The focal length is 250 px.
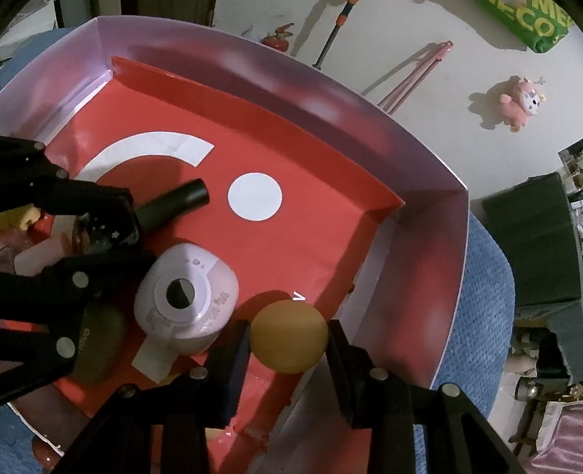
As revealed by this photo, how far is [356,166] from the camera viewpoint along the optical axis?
139 millimetres

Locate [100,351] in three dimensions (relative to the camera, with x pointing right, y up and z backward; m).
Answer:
(-0.093, -0.052, -0.084)

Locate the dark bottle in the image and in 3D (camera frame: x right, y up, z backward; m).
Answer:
(173, 204), at (-0.061, 0.018, -0.120)

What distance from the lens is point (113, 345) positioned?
0.295ft

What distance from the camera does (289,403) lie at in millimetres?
115

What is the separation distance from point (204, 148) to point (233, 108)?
0.032 m

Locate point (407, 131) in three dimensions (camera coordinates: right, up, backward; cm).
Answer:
(6.0, 5.6, -11.2)

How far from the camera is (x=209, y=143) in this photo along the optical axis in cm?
15.1

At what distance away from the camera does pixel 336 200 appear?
0.157 metres

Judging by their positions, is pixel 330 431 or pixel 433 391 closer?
pixel 433 391

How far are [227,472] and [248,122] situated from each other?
21.3cm

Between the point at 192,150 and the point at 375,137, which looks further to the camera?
the point at 192,150

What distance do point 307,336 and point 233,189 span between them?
94 millimetres

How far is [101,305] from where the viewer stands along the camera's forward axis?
0.305 feet

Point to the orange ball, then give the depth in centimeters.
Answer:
[289, 336], 10.5 centimeters

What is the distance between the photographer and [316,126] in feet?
0.445

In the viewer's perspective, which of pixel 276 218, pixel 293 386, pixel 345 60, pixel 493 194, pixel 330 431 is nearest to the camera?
pixel 330 431

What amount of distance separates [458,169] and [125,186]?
4.604 feet

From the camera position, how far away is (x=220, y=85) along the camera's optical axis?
136mm
